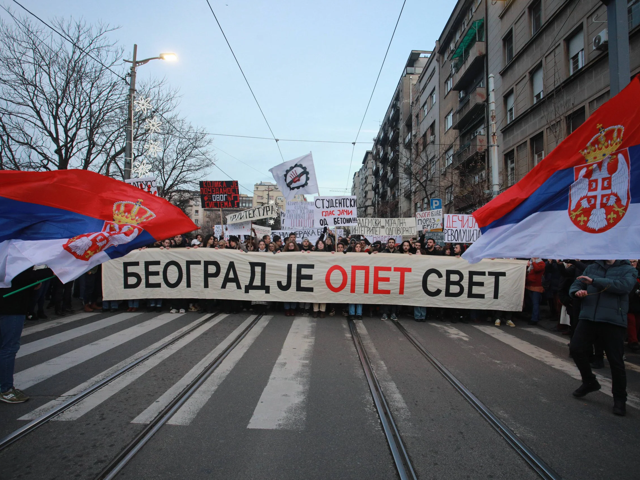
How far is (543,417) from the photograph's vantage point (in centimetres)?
401

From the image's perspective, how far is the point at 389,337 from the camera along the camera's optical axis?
7.64 meters

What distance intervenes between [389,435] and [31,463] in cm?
280

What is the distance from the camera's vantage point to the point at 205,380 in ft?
16.5

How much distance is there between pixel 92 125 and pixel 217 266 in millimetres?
10777

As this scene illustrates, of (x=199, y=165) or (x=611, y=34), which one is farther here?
(x=199, y=165)

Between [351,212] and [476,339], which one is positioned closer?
[476,339]

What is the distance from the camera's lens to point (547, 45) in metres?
17.6

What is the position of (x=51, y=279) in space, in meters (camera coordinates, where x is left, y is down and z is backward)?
(6.56, 0.97, -10.18)

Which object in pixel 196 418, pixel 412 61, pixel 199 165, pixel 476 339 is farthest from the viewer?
pixel 412 61

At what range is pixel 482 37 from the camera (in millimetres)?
25649

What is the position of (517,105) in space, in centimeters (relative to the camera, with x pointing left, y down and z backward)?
(-1015, -690, -2042)

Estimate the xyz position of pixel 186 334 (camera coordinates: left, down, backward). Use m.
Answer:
(2.48, 1.77, -7.67)

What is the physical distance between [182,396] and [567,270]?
720cm

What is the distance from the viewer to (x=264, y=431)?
11.9 ft

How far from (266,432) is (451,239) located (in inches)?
413

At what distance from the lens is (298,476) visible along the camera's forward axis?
2928mm

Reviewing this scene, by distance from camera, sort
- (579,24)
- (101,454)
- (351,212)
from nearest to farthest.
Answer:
(101,454), (351,212), (579,24)

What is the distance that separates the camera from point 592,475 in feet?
9.69

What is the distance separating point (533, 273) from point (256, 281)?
22.3 ft

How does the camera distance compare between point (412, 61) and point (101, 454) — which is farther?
point (412, 61)

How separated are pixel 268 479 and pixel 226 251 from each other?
8.01 metres

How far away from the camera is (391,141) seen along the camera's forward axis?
60.0 m
